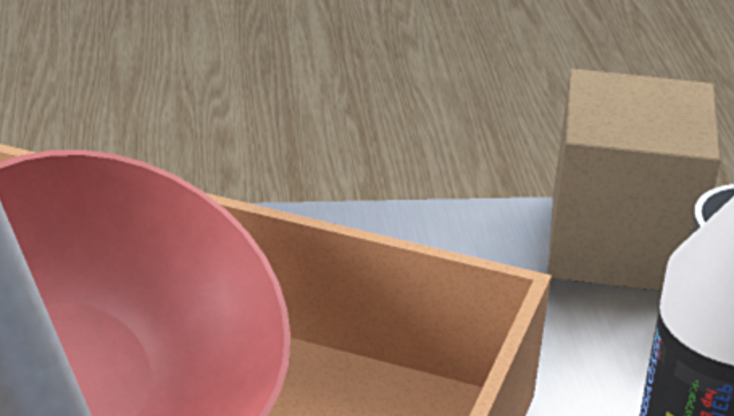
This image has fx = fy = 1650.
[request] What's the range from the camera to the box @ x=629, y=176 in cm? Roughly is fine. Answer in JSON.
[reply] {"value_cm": 87}
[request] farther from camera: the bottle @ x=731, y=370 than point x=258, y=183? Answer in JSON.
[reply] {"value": false}
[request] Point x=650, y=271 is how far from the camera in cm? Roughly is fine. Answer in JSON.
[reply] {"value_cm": 90}
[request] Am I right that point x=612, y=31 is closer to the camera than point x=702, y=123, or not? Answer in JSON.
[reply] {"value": false}
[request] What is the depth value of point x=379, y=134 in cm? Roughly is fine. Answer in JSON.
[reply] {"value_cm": 236}
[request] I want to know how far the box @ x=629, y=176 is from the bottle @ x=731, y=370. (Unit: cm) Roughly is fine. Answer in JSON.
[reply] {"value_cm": 22}
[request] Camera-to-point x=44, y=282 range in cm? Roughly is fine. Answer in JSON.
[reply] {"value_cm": 77}
